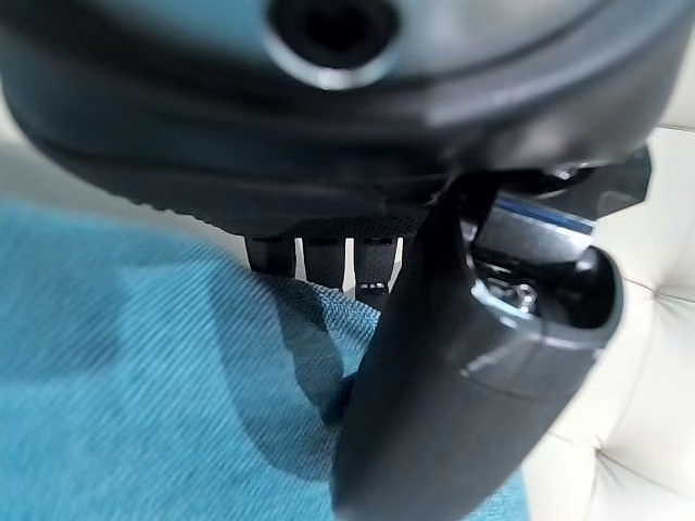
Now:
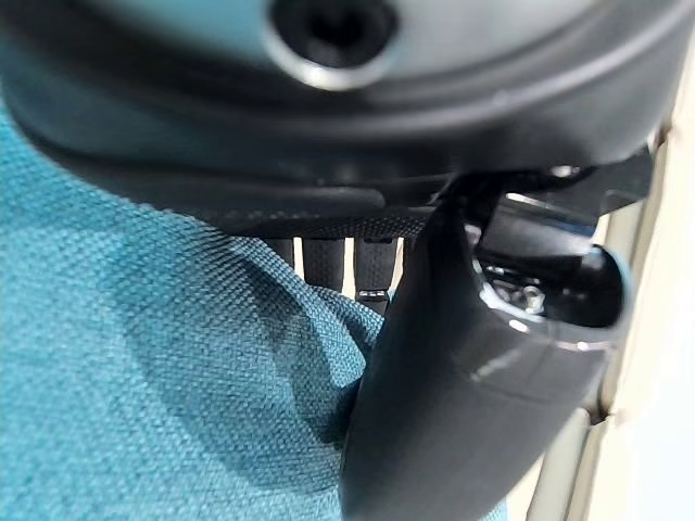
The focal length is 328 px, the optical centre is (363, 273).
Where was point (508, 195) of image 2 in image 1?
moved
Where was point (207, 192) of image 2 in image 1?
on the gripper
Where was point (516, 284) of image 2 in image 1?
on the gripper
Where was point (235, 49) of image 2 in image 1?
on the gripper
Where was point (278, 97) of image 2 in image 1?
on the gripper
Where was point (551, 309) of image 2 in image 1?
on the gripper
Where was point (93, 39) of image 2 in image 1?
on the gripper
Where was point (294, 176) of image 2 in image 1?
on the gripper
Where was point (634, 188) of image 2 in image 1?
on the gripper
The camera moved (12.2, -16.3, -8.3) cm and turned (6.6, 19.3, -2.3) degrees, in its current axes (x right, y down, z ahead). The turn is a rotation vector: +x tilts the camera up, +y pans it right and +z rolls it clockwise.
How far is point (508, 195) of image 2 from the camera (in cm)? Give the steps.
In image 1: it moved, so can't triangulate
Depth by eye ≈ 6.6 cm
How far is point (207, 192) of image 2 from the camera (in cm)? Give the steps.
In image 1: it moves with the camera, so can't triangulate
Depth by eye ≈ 6.3 cm
